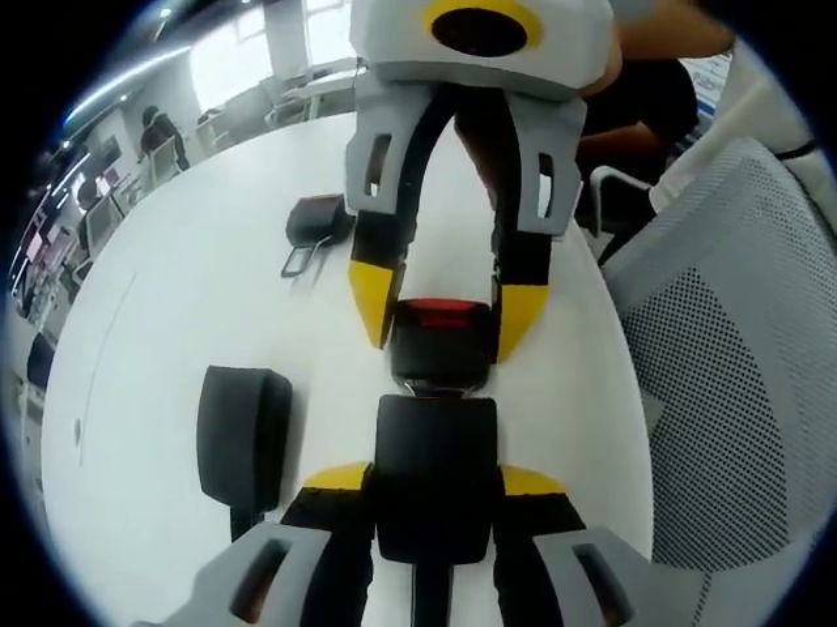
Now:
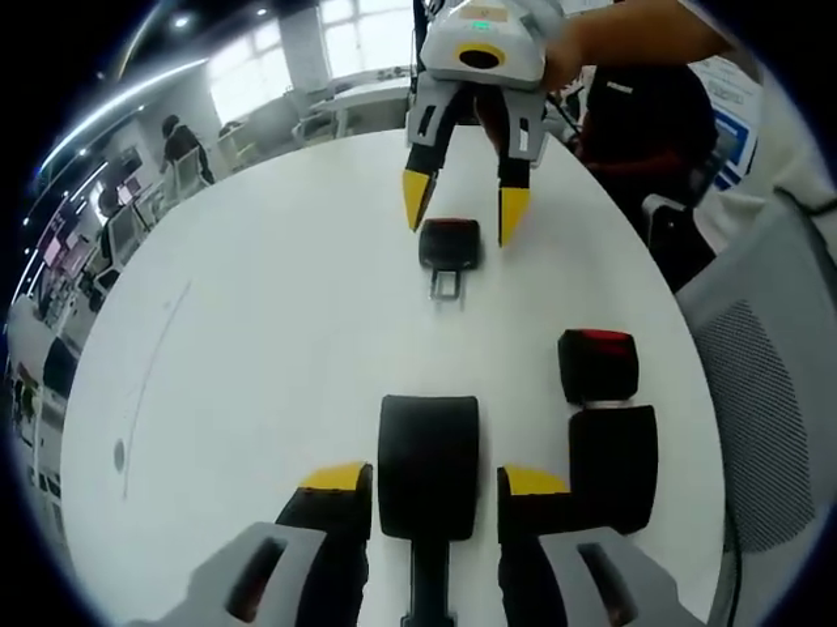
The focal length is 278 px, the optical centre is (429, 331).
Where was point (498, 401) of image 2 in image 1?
[320, 375]
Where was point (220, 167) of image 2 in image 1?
[197, 155]
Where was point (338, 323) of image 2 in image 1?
[215, 300]
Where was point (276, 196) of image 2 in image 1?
[211, 186]
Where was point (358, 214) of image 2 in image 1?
[263, 198]
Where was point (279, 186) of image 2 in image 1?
[217, 176]
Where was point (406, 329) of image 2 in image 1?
[260, 303]
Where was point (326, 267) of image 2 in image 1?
[222, 249]
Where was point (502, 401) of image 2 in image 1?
[324, 375]
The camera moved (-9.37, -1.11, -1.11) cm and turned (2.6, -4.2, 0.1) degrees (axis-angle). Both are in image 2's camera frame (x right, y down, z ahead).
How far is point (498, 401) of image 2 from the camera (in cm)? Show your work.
Match in image 1: (320, 375)
Lens distortion: small
With the camera's turn undone = (320, 375) rotated by (-2.6, 4.2, -0.1) degrees = (342, 387)
Disparity in x = 342 − 498 = -156 px
Pixels from centre = 342 − 429 = -87 px
Depth = (focal length × move right − pixels from centre × move ahead) ÷ disparity = (278 × (-9.37) − (-87) × (-1.11)) ÷ (-156) = (-2604.86 − 96.57) ÷ (-156) = -2701.43 ÷ (-156) = 17.3 cm
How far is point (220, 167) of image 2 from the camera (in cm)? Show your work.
Match in image 1: (197, 155)
Lens distortion: too large to triangulate
Depth ≈ 185.9 cm
